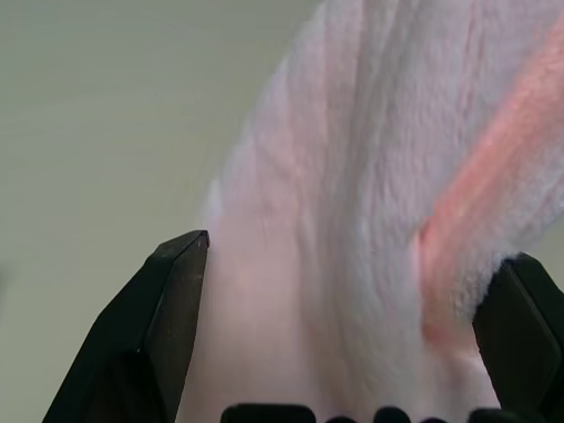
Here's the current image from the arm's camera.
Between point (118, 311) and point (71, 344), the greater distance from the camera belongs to point (71, 344).
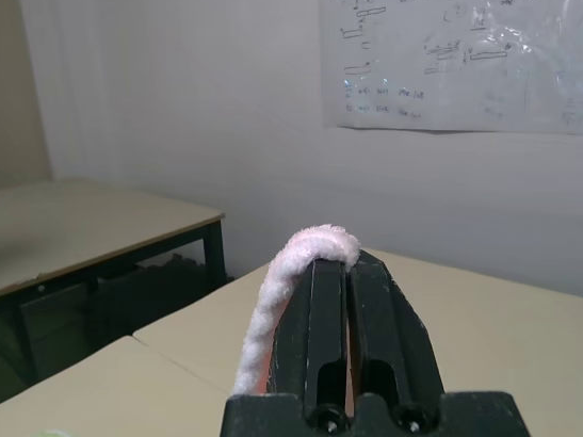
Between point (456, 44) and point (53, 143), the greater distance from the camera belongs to point (53, 143).
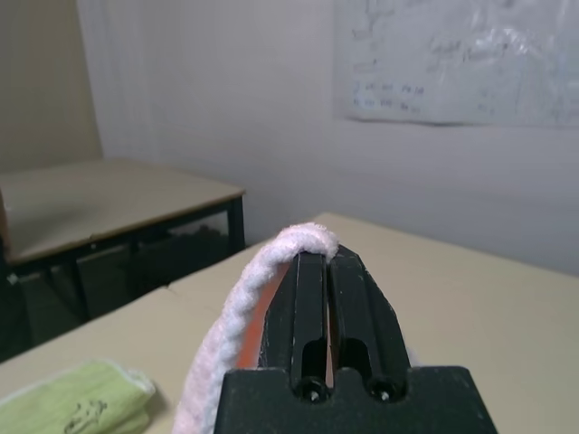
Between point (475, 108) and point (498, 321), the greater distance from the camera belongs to point (475, 108).
